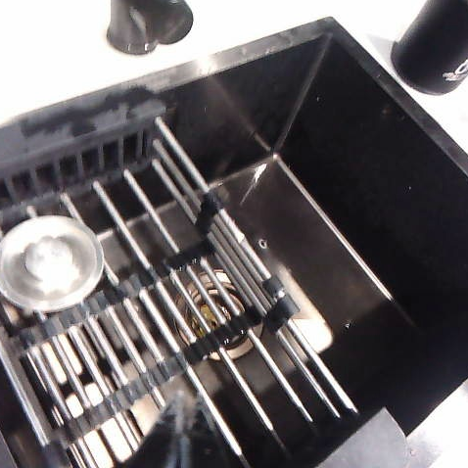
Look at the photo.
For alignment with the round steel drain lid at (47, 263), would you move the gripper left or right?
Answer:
Left, that's it.
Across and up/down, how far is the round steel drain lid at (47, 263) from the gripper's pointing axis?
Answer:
It's 145 mm left and 121 mm down in the gripper's frame.
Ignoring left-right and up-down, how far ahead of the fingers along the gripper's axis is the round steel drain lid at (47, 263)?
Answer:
245 mm forward.
